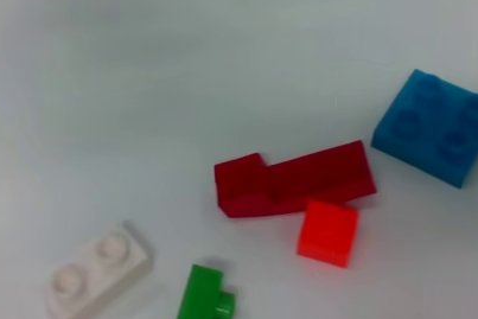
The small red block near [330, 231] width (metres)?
About 0.016 metres across.

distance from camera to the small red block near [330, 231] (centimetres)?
21.6 centimetres, roughly.

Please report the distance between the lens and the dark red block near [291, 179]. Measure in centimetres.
About 22.6 centimetres from the camera.

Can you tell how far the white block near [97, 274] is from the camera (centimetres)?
21.6 centimetres from the camera.

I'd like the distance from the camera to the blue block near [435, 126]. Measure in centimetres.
I'd say 23.4 centimetres.

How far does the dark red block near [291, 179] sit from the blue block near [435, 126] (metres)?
Estimated: 0.051 metres.

